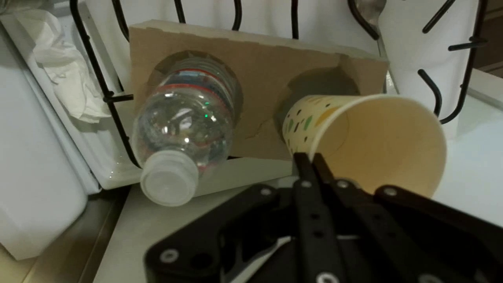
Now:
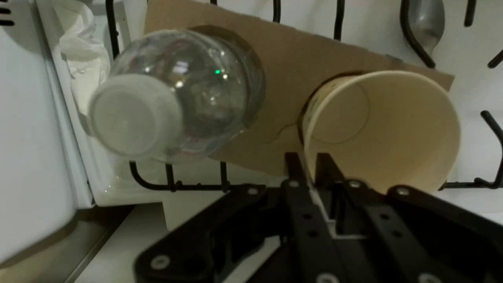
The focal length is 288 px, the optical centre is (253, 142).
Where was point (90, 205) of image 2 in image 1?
[98, 190]
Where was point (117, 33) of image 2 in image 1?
[88, 36]
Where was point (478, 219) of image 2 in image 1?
on the gripper
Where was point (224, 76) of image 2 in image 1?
[214, 119]
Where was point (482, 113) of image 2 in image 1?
[419, 72]
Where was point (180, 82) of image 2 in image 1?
[187, 138]
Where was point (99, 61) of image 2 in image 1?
[76, 65]
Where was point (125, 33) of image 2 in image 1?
[95, 34]
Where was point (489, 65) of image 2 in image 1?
[424, 30]
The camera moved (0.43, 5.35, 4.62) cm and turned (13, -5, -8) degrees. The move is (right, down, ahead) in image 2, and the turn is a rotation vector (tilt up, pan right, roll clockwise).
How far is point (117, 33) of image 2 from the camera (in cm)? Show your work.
Match in image 1: (88, 36)
Lens distortion: small
Without the rotation = (88, 36) rotated by (-13, 5, 8) degrees = (139, 90)
Shift in y = 90 - 33 = 57 px
Pixels from centre = 90 - 142 = -52 px
Depth = (focal length * move down - pixels from centre * move ahead) / shift = (288 * 5.35 - (-52) * 4.62) / 57 = (1540.8 - (-240.24)) / 57 = 1781.04 / 57 = 31.2 cm
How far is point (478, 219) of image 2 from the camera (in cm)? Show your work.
Match in image 1: it moves with the camera, so can't triangulate
Estimated depth ≈ 10.2 cm
